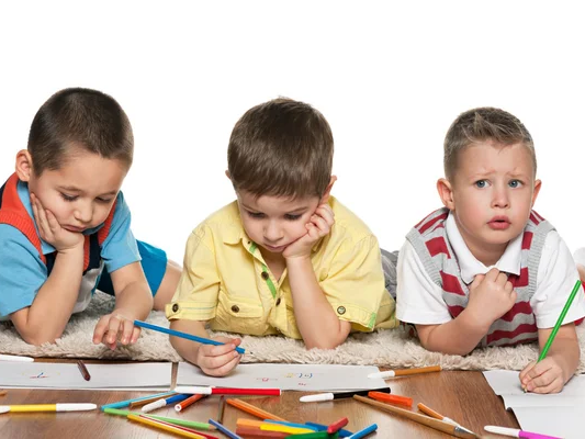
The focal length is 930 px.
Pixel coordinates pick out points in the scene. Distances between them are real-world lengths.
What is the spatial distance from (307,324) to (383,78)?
224 cm

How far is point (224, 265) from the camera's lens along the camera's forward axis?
6.19 feet

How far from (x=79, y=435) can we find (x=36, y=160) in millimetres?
642

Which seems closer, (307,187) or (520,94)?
(307,187)

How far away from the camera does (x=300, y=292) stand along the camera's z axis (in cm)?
180

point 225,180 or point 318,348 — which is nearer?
point 318,348

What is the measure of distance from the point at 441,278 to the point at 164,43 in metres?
2.36

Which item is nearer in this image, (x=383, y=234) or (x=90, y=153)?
(x=90, y=153)

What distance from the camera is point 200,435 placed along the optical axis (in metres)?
1.37

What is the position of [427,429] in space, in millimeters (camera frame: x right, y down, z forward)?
(208, 323, 1434)

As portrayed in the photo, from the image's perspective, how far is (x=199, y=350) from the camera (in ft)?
5.53

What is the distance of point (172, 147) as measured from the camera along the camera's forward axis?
3816 millimetres

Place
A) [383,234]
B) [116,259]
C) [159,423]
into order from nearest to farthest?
[159,423]
[116,259]
[383,234]

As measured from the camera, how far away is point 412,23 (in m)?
3.87

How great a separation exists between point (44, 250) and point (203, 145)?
1.98 meters

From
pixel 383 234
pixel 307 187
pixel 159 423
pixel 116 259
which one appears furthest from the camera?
pixel 383 234

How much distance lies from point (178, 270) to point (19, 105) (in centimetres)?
180

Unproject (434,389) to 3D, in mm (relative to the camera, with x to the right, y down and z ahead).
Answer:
(248, 297, 1635)

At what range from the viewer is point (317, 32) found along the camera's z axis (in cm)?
381

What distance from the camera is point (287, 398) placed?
5.12 ft

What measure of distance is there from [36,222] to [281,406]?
67 centimetres

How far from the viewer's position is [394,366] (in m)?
1.76

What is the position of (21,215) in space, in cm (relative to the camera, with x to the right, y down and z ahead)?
(-55, -1, 187)
